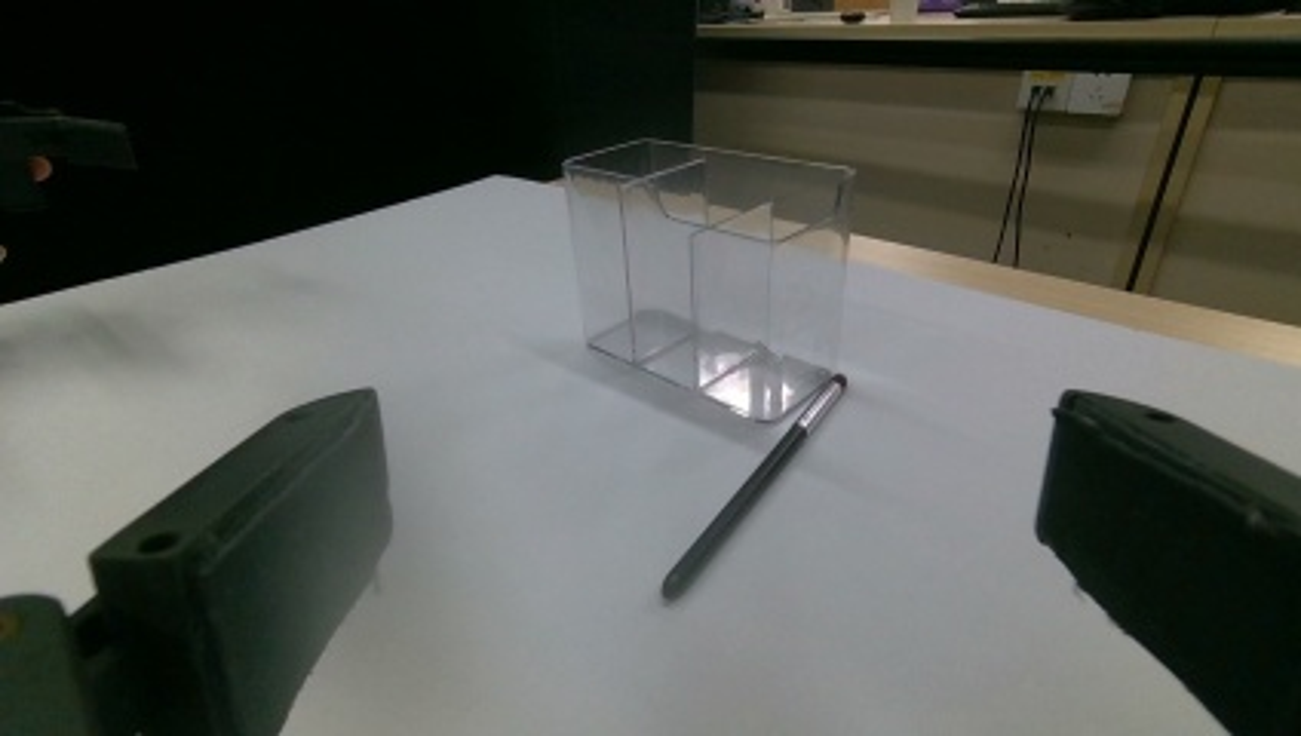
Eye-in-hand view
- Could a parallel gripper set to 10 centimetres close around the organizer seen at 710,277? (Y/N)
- N.
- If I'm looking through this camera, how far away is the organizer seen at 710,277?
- The organizer seen at 710,277 sits about 278 millimetres away.
